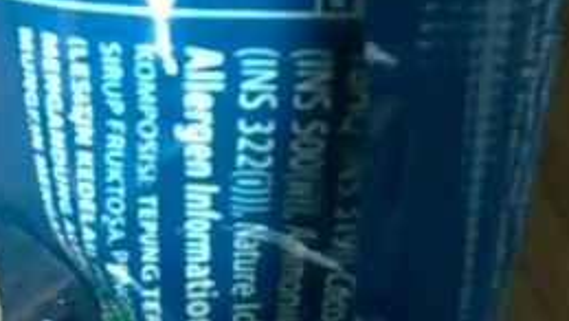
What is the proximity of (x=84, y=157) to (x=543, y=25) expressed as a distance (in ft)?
0.10

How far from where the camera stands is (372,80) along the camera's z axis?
4.2cm

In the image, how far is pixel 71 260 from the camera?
0.163ft

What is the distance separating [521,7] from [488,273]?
0.02 metres

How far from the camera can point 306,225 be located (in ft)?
0.15

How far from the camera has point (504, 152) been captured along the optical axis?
46 millimetres

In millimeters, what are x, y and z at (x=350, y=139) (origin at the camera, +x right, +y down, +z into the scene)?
(4, -1, 44)

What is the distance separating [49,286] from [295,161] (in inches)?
0.89

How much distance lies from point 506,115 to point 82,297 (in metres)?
0.03

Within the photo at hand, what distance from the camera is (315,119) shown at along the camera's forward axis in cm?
4.3

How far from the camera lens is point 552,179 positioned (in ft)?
0.30

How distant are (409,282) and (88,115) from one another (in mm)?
23

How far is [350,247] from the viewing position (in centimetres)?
4.6

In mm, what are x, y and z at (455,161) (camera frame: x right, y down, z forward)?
(10, 0, 44)

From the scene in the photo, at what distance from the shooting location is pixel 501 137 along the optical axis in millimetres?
46

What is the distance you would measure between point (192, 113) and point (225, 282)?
1.2 centimetres

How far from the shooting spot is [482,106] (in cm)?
4.4

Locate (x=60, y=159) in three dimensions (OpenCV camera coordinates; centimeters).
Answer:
(-1.5, 0.0, 4.5)
